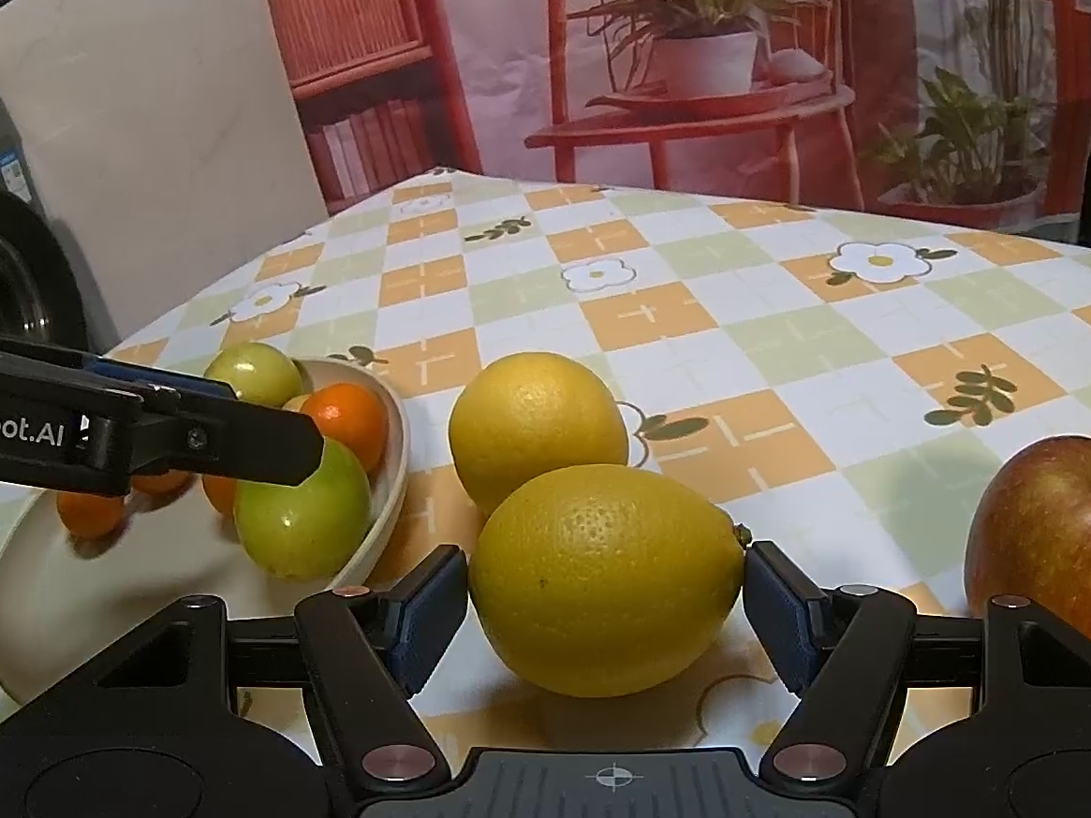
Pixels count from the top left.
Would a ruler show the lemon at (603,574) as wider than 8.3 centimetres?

no

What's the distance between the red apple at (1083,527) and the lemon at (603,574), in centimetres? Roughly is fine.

10 centimetres

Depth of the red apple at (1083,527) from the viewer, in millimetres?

119 millimetres

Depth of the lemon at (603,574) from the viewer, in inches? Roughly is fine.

5 inches

